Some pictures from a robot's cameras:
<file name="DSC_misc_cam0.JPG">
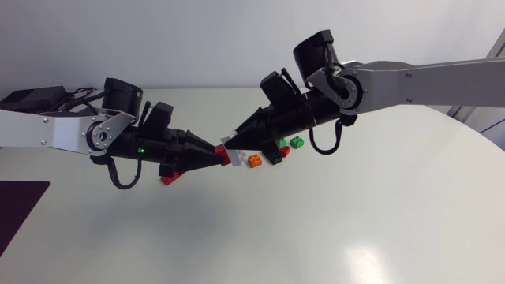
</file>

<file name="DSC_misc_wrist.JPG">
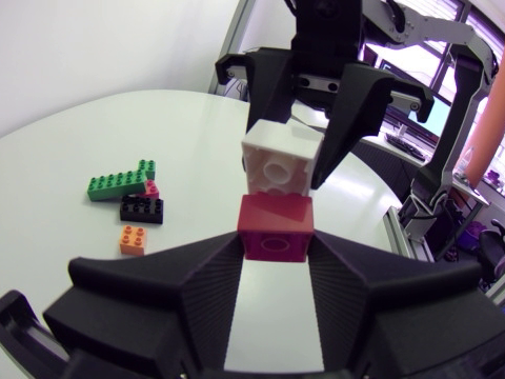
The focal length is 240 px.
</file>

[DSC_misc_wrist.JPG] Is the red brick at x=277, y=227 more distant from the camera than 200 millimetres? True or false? false
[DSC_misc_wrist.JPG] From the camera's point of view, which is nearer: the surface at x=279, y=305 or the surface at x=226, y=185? the surface at x=279, y=305
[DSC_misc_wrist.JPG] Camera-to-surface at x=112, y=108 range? 561 millimetres
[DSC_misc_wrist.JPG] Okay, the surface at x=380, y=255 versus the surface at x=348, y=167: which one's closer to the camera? the surface at x=380, y=255
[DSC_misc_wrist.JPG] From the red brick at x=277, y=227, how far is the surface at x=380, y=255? 49 millimetres
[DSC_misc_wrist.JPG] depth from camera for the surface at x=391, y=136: 1402 millimetres
